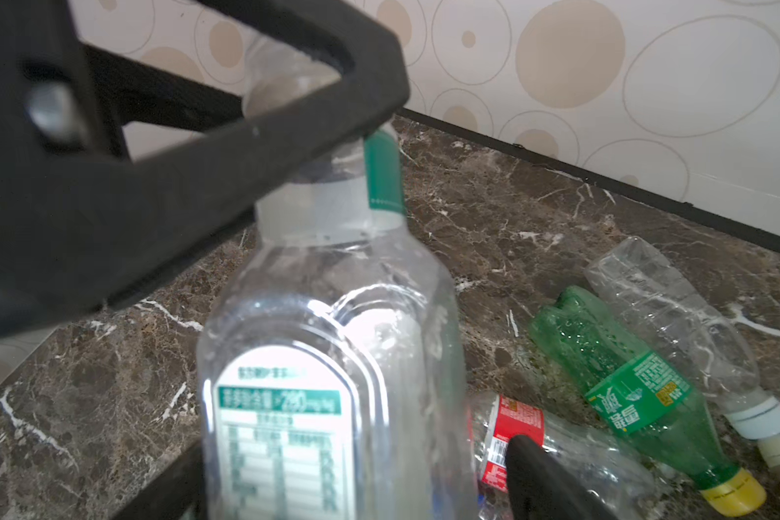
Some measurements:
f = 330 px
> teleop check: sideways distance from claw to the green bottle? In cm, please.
19.8 cm right.
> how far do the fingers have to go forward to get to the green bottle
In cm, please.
Approx. 10.0 cm.
